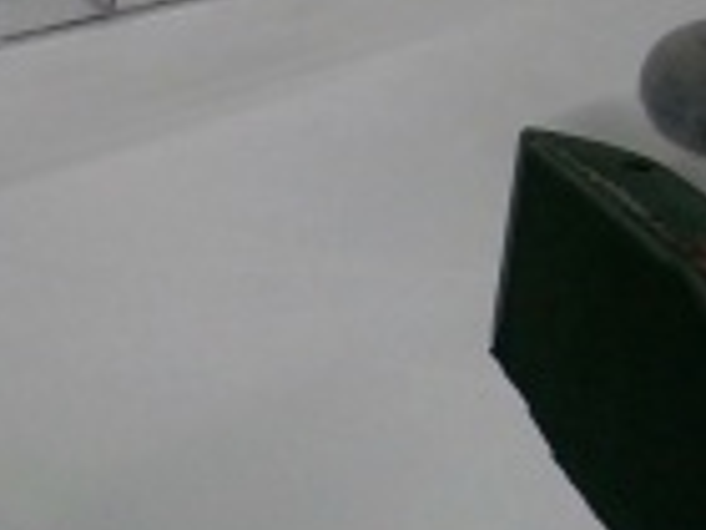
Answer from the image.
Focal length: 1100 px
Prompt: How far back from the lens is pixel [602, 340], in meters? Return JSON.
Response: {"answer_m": 0.092}

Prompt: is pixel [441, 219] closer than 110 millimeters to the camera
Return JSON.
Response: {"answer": false}

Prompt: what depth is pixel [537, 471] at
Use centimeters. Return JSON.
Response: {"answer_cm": 23.3}

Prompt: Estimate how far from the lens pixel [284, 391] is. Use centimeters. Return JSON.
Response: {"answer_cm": 22.5}

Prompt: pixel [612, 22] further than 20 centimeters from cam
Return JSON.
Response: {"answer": true}

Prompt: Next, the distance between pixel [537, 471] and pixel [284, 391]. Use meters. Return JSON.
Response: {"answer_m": 0.051}

